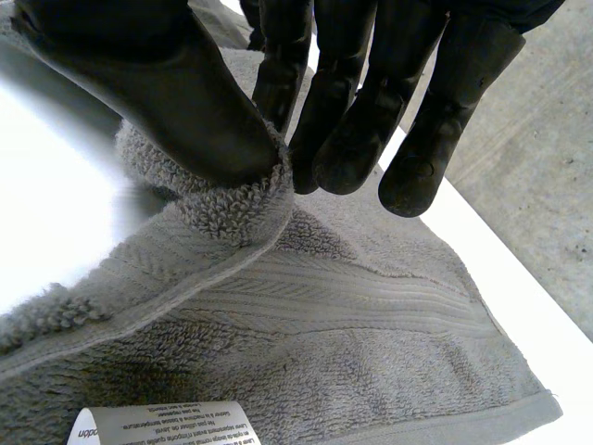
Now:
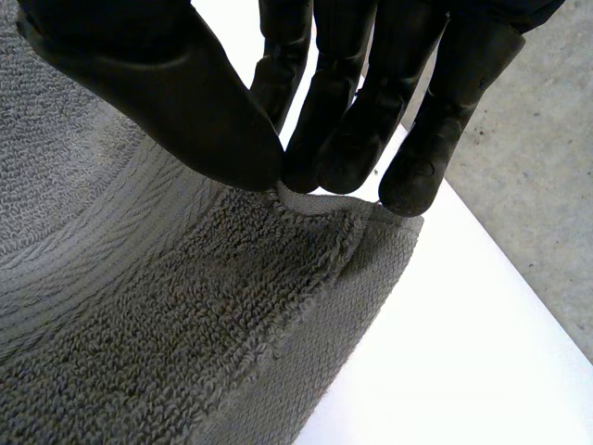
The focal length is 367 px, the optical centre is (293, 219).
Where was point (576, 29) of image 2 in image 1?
out of view
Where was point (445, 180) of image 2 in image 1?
[546, 292]
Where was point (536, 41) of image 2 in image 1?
out of view
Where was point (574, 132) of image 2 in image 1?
out of view
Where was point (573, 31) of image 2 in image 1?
out of view
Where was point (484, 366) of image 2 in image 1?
out of view
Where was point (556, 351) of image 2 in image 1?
out of view
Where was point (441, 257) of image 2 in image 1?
[563, 376]
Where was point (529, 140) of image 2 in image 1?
out of view
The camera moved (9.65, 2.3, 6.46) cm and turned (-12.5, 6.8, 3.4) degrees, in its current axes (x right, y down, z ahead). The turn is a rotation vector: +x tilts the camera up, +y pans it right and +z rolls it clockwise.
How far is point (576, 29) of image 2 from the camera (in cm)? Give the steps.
In image 1: out of view, so can't triangulate
Depth by eye ≈ 43.1 cm
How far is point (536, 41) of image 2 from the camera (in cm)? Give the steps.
In image 1: out of view, so can't triangulate
Depth by eye ≈ 45.5 cm
